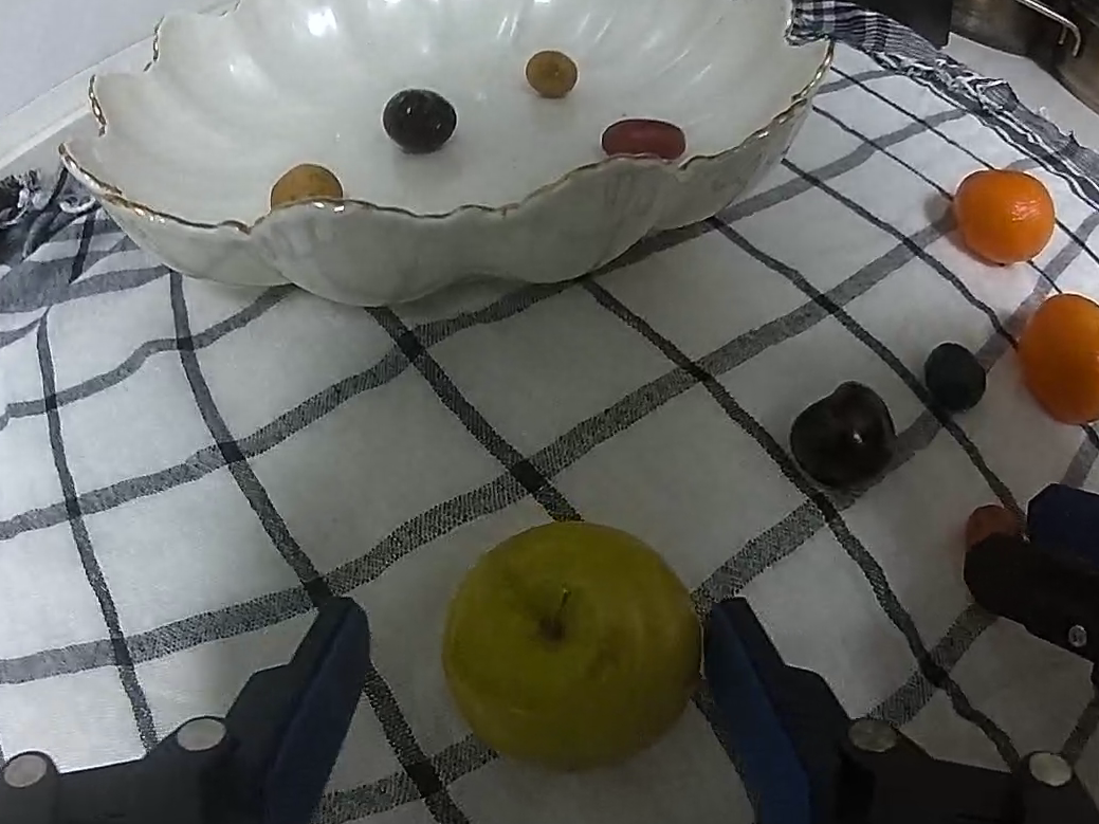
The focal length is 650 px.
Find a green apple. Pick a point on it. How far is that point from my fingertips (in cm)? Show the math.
Where the fingertips would meet: pixel (533, 611), depth ≈ 13.1 cm
Green apple: pixel (574, 632), depth ≈ 10.4 cm
Forward = object depth − fingertip depth = 10.4 − 13.1 = -2.7 cm
Right of the fingertips ≈ 0.7 cm
Down from the fingertips ≈ -0.4 cm
Distance = √(forward² + right² + down²) = √((-2.7)² + 0.7² + (-0.4)²) = 2.8 cm
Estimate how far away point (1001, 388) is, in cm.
17.9
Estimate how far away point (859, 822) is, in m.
0.061
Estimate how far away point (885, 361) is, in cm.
18.6
